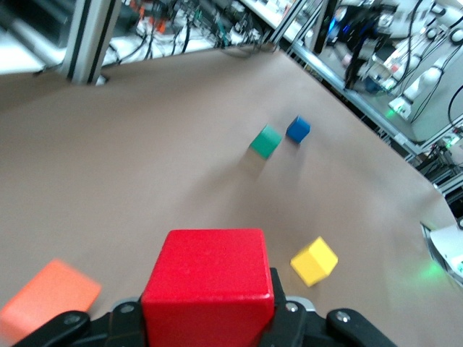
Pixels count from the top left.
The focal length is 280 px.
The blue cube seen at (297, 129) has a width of 6 cm.
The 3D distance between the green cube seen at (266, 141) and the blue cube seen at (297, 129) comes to 21 cm.
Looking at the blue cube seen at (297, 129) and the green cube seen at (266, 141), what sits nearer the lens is the green cube.
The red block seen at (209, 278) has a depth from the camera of 11 cm.
